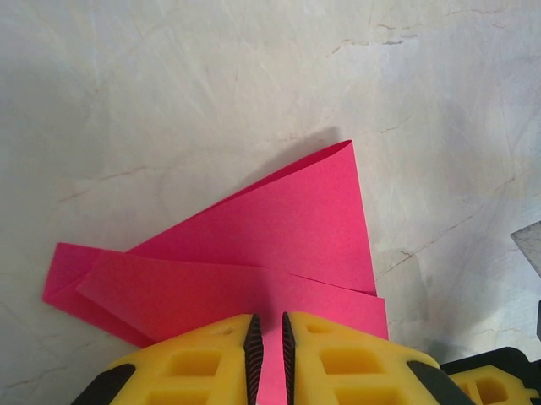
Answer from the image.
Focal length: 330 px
gripper-frame offset to the paper seen at (288,220) ... Right 0.6 centimeters; up 2.8 centimeters; forward 1.3 centimeters
